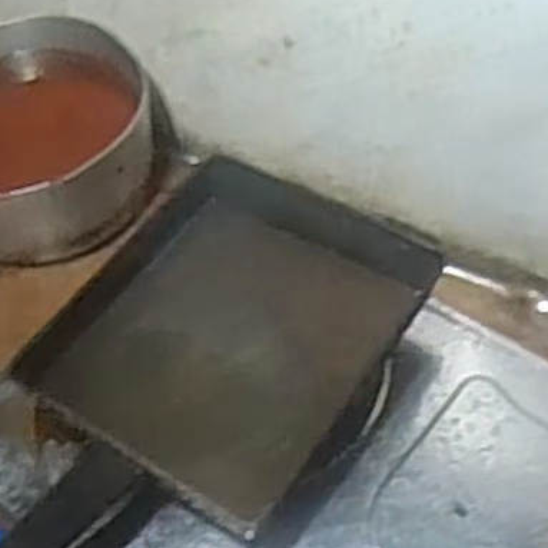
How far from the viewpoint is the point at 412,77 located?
844 millimetres

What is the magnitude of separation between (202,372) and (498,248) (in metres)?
0.321

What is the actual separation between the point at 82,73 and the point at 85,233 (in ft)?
0.562

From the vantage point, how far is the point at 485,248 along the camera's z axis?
931 millimetres

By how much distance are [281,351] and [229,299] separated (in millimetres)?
56

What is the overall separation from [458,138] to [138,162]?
28.3 centimetres

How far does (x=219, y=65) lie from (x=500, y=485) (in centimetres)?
45.2

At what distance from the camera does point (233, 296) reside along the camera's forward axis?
770 mm

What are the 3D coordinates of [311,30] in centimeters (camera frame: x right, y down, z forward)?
(3.0, -19.7, 86.3)

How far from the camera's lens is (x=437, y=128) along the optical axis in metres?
0.870

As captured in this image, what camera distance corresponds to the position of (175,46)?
95.4 centimetres

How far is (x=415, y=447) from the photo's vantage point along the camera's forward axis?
2.348ft

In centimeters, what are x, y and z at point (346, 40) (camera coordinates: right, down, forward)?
(5.8, -18.5, 84.8)

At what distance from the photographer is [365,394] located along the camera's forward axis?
740mm

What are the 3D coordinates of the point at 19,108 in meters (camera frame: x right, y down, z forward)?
(-0.243, -0.158, 0.997)

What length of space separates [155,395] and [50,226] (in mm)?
260

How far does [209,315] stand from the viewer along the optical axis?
761 mm

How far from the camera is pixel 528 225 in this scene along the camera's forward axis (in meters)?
0.886
